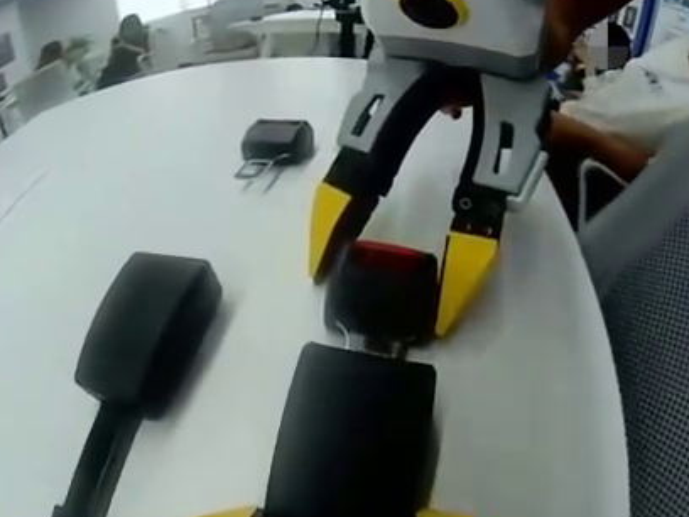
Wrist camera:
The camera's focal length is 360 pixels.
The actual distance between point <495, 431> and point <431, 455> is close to 33 millimeters.
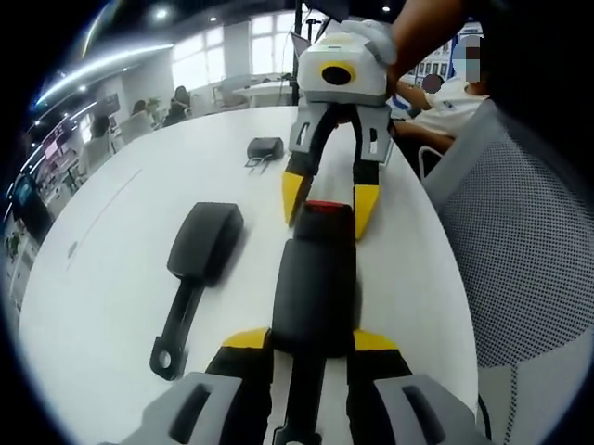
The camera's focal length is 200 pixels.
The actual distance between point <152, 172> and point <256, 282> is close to 353 millimeters.
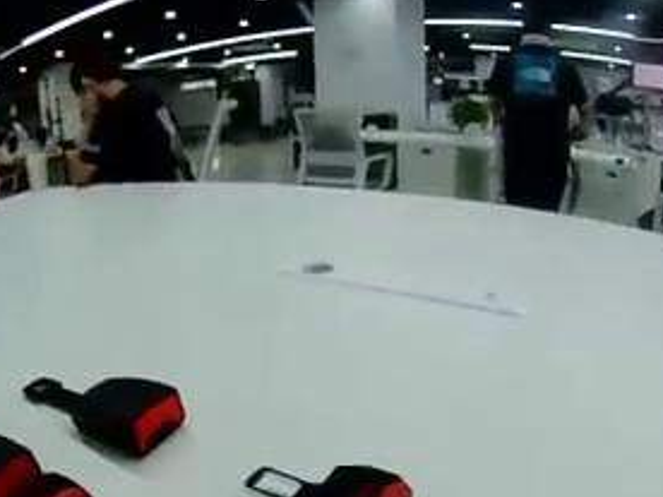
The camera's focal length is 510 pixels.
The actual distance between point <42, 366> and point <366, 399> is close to 313 millimeters.
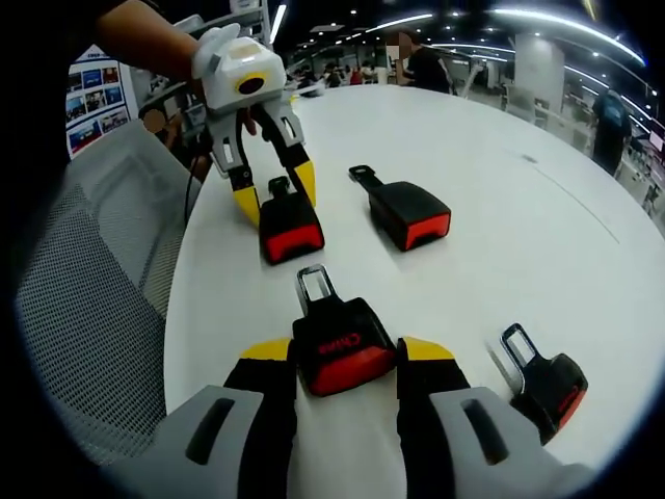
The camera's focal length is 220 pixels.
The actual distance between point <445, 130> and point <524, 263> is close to 381 millimeters.
